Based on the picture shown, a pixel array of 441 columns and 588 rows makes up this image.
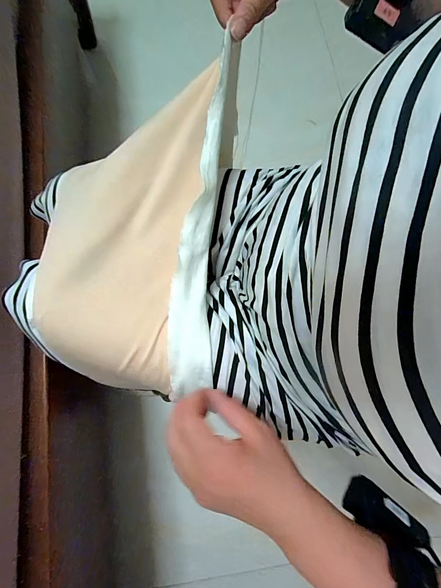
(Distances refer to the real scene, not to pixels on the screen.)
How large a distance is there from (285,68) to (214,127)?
0.18m

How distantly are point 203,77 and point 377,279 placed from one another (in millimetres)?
283

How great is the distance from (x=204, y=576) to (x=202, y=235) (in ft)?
2.48

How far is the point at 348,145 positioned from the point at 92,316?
0.908 feet

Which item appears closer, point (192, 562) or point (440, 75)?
point (440, 75)

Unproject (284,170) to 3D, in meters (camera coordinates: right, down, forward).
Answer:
(0.085, -0.162, 0.380)

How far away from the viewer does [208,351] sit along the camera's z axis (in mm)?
301

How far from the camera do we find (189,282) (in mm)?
311

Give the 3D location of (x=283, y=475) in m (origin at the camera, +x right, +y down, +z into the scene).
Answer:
(0.050, 0.143, 0.228)

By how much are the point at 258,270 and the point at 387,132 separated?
0.517 ft

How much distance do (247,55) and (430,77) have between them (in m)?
0.27

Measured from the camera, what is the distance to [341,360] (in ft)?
0.53

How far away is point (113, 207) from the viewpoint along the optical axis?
0.32m

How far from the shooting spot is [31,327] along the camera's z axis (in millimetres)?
315

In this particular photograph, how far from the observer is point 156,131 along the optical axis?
319 millimetres

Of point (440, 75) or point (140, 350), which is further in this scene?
point (140, 350)

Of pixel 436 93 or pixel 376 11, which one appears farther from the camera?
pixel 376 11

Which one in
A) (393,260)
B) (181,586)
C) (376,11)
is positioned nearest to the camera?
(393,260)

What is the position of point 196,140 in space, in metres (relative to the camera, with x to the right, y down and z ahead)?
(-0.026, -0.167, 0.315)

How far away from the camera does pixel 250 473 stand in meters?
0.22

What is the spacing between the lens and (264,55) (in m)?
0.35

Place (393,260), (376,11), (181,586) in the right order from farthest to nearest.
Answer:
(181,586)
(376,11)
(393,260)

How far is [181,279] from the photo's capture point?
0.31 meters
